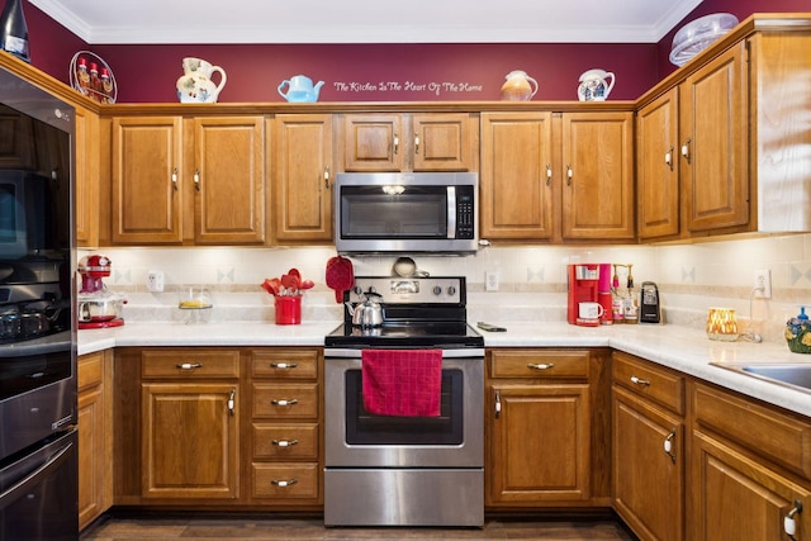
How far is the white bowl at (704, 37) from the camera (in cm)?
201.6
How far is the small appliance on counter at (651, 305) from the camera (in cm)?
257.9
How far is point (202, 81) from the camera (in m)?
2.518
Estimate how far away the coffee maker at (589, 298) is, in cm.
256.2
